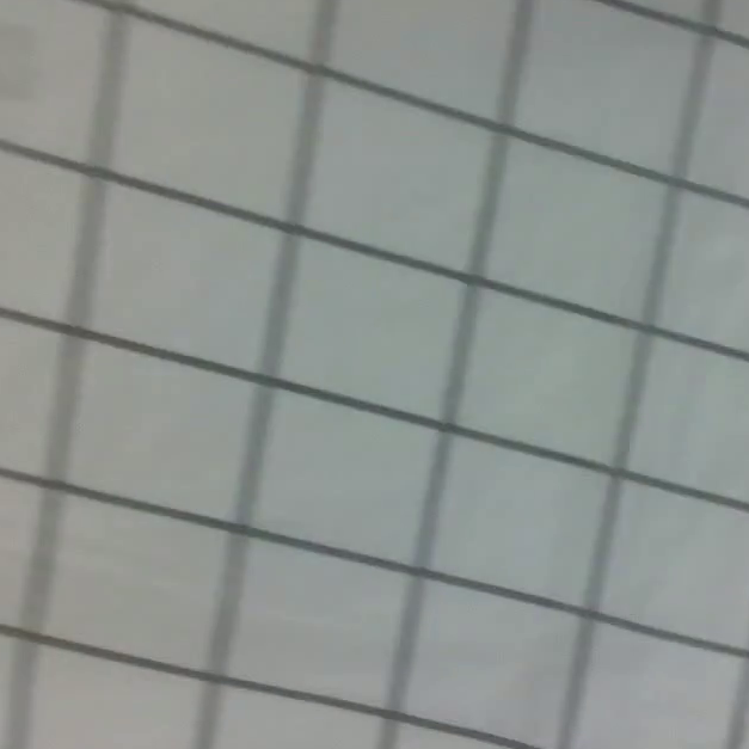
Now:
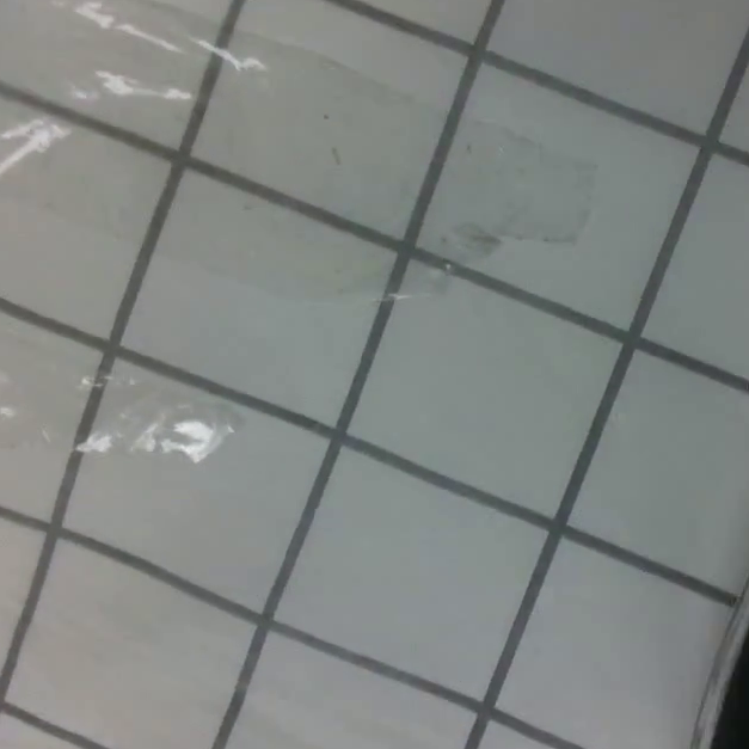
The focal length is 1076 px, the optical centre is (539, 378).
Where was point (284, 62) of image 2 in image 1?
out of view
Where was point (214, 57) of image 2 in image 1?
out of view
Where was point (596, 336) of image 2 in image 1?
[12, 161]
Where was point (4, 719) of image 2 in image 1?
out of view
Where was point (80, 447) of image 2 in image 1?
out of view
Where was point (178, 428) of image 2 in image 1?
out of view
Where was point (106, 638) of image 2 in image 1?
out of view
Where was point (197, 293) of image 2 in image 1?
out of view
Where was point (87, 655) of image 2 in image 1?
out of view
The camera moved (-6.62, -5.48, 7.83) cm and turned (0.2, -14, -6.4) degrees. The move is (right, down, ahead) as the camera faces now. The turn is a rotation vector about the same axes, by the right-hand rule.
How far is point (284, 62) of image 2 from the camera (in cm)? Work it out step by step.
In image 1: out of view, so can't triangulate
Estimated depth ≈ 21.5 cm
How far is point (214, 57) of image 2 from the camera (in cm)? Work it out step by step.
In image 1: out of view, so can't triangulate
Estimated depth ≈ 21.6 cm
